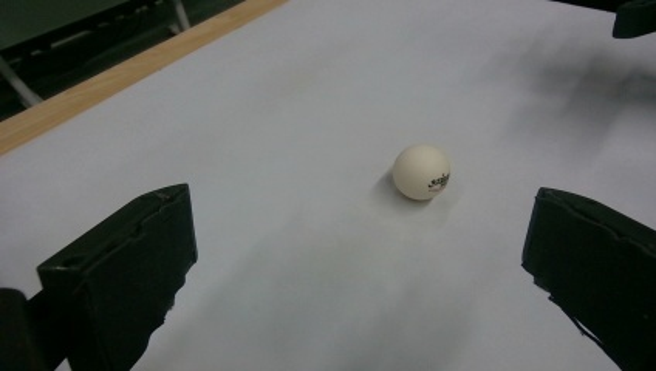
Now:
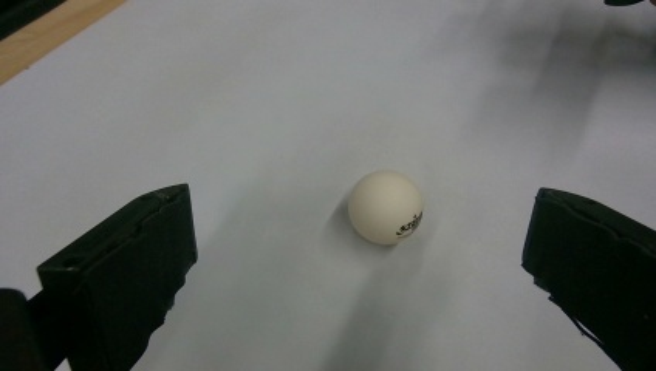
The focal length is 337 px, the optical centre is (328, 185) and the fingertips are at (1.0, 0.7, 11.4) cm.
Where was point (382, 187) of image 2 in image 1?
[417, 153]
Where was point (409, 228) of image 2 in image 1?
[438, 183]
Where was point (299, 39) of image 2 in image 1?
[363, 62]
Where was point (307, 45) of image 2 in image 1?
[369, 67]
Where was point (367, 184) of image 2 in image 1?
[406, 152]
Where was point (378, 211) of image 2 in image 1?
[413, 170]
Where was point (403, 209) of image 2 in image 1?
[433, 169]
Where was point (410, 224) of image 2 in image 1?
[439, 180]
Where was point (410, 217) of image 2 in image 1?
[439, 174]
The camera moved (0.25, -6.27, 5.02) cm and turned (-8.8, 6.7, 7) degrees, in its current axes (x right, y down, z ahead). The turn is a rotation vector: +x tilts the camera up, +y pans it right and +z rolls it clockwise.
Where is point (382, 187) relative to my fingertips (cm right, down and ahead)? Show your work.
Match in image 1: (417, 153)
Lens distortion: small
Without the rotation = (417, 153) rotated by (8.8, -6.7, -7) degrees = (370, 93)
Parallax in y = 93 − 187 = -94 px
Pixels from centre = 93 − 185 = -92 px
Depth = (focal length × move down − pixels from centre × move ahead) / parallax = (337 × (-6.27) − (-92) × 5.02) / (-94) = (-2112.99 − (-461.84)) / (-94) = -1651.15 / (-94) = 17.6 cm
Right of the camera = (x − centre x) × depth / focal length = (382 − 328) × 17.6 / 337 = 2.8 cm
Down from the camera = (y − centre y) × depth / focal length = (187 − 185) × 17.6 / 337 = 0.1 cm
Offset = (right, down, depth) − fingertips = (2.8, 0.1, 17.6) − (1.0, 0.7, 11.4) = (1.8, -0.6, 6.2) cm
Between the fingers? no
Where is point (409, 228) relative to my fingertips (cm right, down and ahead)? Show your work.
Match in image 1: (438, 183)
Lens distortion: small
Without the rotation = (438, 183) rotated by (8.8, -6.7, -7) degrees = (393, 121)
Parallax in y = 121 − 228 = -107 px
Pixels from centre = 121 − 185 = -64 px
Depth = (focal length × move down − pixels from centre × move ahead) / parallax = (337 × (-6.27) − (-64) × 5.02) / (-107) = (-2112.99 − (-321.28)) / (-107) = -1791.71 / (-107) = 16.7 cm
Right of the camera = (x − centre x) × depth / focal length = (409 − 328) × 16.7 / 337 = 4.0 cm
Down from the camera = (y − centre y) × depth / focal length = (228 − 185) × 16.7 / 337 = 2.1 cm
Offset = (right, down, depth) − fingertips = (4.0, 2.1, 16.7) − (1.0, 0.7, 11.4) = (3.0, 1.4, 5.3) cm
Between the fingers? no
